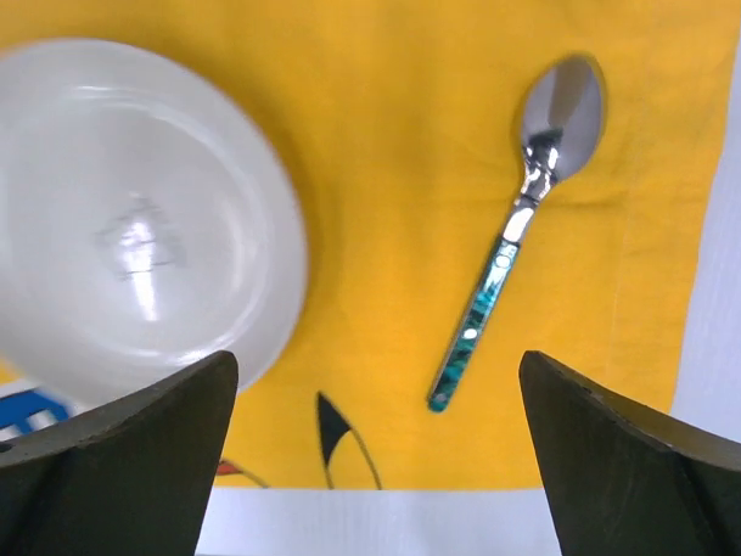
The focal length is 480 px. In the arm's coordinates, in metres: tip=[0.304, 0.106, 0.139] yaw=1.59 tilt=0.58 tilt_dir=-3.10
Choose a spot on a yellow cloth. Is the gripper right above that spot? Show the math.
Yellow cloth: at (385, 99)
Spot straight below the gripper: (383, 265)
Error right in the picture ≈ 0.001 m
Error up in the picture ≈ 0.088 m
Picture right, in the arm's axes = (cos(yaw), sin(yaw)) = (cos(1.59), sin(1.59)) = (-0.019, 1.000)
Picture up, in the arm's axes = (-sin(yaw), cos(yaw)) = (-1.000, -0.019)
Move = error right × picture right + error up × picture up = 0.001 × (-0.019, 1.000) + 0.088 × (-1.000, -0.019) = (-0.088, -0.001) m
Target = tip + move = (0.304, 0.106) + (-0.088, -0.001) = (0.216, 0.105) m
Distance to move = √((-0.088)² + (-0.001)²) = 0.088 m
Lined up (within 0.02 m)? 0.088 ≥ 0.02, so no
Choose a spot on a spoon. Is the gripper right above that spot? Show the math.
Spoon: at (563, 107)
Spot straight below the gripper: (383, 265)
Error right in the picture ≈ 0.092 m
Error up in the picture ≈ 0.084 m
Picture right, in the arm's axes = (cos(yaw), sin(yaw)) = (cos(1.59), sin(1.59)) = (-0.019, 1.000)
Picture up, in the arm's axes = (-sin(yaw), cos(yaw)) = (-1.000, -0.019)
Move = error right × picture right + error up × picture up = 0.092 × (-0.019, 1.000) + 0.084 × (-1.000, -0.019) = (-0.086, 0.090) m
Target = tip + move = (0.304, 0.106) + (-0.086, 0.090) = (0.218, 0.196) m
Distance to move = √((-0.086)² + 0.090²) = 0.124 m
Lined up (within 0.02 m)? 0.124 ≥ 0.02, so no
